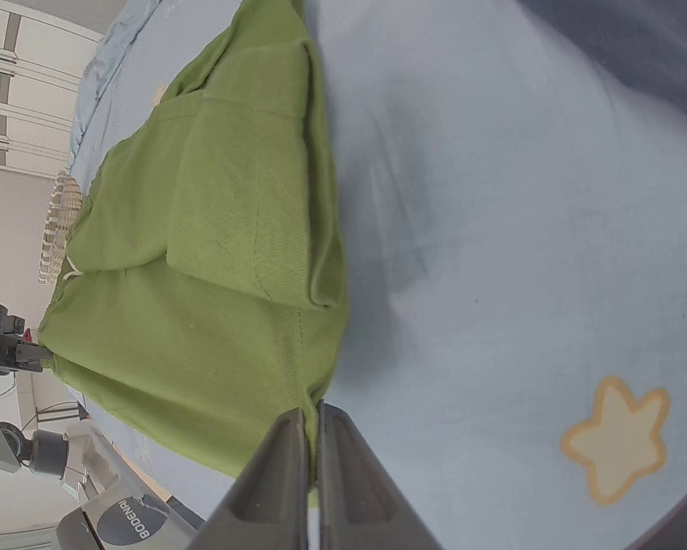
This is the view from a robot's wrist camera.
Input: Let me know the depth of point x=145, y=373.
A. 145 millimeters
B. 280 millimeters
Output: A
Input: Let me know the depth of point x=379, y=137.
A. 105 millimeters
B. 73 millimeters
C. 150 millimeters
Output: A
Input: Let me know the depth of point x=143, y=485.
A. 234 millimeters
B. 611 millimeters
C. 378 millimeters
Output: A
